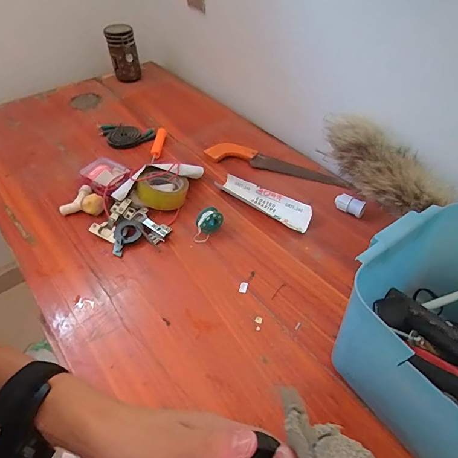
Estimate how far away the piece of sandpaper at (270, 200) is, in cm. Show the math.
Endpoints: (215, 183), (309, 225)
True size ≈ 23.6 cm
Size in the image = √((309 - 215)² + (225 - 183)²) = 103 px
Focal length ≈ 340 px
Distance = focal length × true size / size in the image = 340 × 23.6 / 103 = 77.9 cm
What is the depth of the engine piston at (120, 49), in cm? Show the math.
Endpoints: (116, 23), (129, 82)
True size ≈ 20.8 cm
Size in the image = √((129 - 116)² + (82 - 23)²) = 60 px
Distance = focal length × true size / size in the image = 340 × 20.8 / 60 = 117.9 cm
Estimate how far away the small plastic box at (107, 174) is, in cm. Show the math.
Endpoints: (94, 189), (120, 163)
True size ≈ 8.6 cm
Size in the image = √((120 - 94)² + (189 - 163)²) = 37 px
Distance = focal length × true size / size in the image = 340 × 8.6 / 37 = 79.0 cm
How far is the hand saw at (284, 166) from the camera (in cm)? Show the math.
Endpoints: (205, 153), (347, 183)
True size ≈ 37.9 cm
Size in the image = √((347 - 205)² + (183 - 153)²) = 145 px
Distance = focal length × true size / size in the image = 340 × 37.9 / 145 = 88.9 cm
